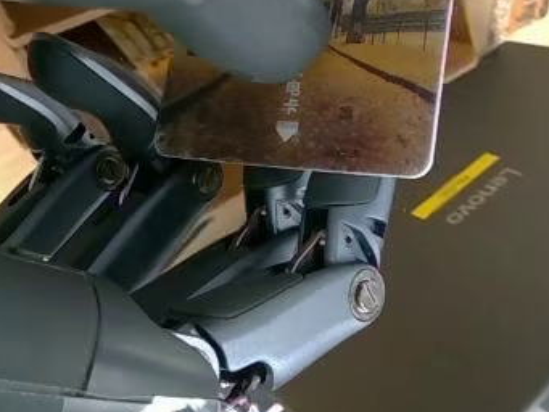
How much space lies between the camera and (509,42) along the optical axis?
1.924 feet

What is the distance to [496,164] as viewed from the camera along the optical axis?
0.456 m

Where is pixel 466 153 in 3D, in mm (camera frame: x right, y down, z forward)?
(135, -37, 480)

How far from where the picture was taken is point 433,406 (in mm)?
330

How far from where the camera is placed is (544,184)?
42.2 centimetres

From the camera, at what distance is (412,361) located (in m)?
0.356

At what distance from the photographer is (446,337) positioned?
0.360 m

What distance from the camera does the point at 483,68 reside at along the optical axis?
1.853 feet

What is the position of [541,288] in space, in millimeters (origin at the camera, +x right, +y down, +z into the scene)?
(140, 43, 360)

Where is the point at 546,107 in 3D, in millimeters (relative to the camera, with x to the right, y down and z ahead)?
(197, -72, 487)

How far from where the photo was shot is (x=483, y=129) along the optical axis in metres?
0.493

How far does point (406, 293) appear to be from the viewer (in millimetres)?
396
